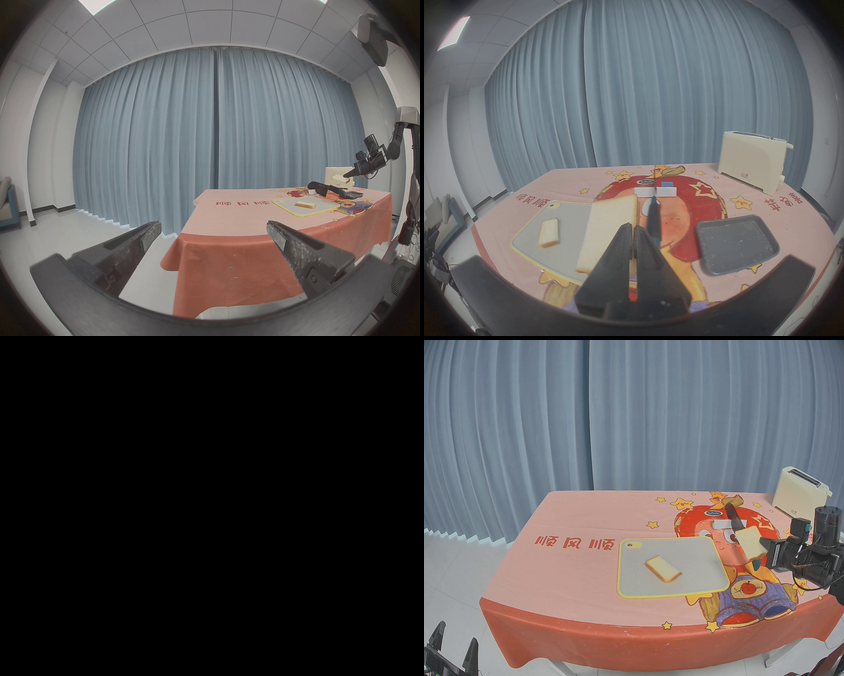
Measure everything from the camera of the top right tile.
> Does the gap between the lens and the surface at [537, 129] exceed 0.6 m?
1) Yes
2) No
1
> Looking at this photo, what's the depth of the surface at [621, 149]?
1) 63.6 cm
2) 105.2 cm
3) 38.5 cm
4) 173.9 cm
2
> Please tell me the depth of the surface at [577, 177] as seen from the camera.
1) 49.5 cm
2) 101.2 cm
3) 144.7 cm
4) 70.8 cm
1
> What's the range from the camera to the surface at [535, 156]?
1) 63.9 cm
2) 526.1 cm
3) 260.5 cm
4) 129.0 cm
4
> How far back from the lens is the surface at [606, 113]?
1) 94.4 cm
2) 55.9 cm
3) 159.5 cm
1
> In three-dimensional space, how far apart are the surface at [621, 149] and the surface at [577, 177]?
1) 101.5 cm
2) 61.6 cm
2
